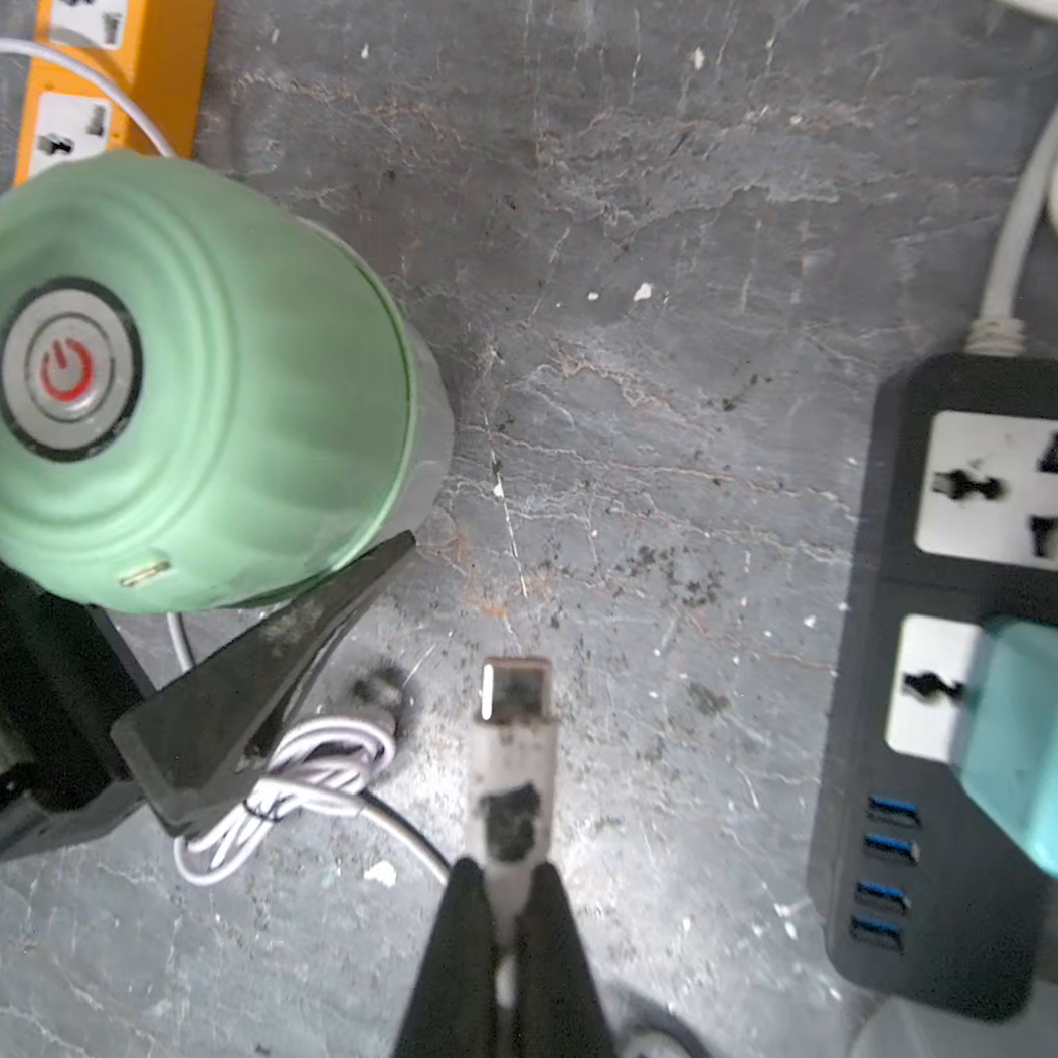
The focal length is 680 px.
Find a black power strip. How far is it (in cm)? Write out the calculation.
Pixel: (999, 435)
Edges: (907, 995), (1010, 359)
Size in pixels = √((1010 - 907)² + (995 - 359)²) = 644 px
Physical size ≈ 15.6 cm
Distance from the camera = focal length × physical size / size in pixels = 680 × 15.6 / 644 = 16.5 cm
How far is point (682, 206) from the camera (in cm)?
21.6
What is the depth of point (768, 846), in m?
0.215
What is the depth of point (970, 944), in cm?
17.4
